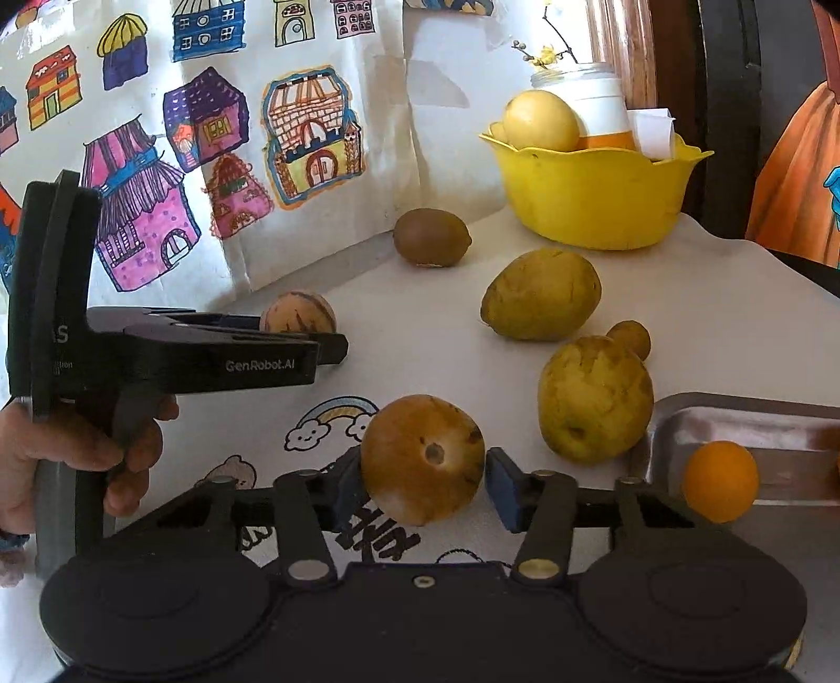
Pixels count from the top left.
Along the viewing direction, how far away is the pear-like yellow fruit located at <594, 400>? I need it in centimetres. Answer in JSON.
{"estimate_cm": 13.4}
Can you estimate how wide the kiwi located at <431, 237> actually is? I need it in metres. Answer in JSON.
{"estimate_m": 0.064}
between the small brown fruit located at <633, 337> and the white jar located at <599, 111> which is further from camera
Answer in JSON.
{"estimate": "white jar"}
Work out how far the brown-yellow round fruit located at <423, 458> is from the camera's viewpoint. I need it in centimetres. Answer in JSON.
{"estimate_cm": 12.1}
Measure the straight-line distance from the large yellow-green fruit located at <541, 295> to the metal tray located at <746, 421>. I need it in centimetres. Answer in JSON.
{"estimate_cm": 13.0}
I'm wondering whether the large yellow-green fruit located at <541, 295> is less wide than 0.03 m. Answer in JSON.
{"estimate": false}
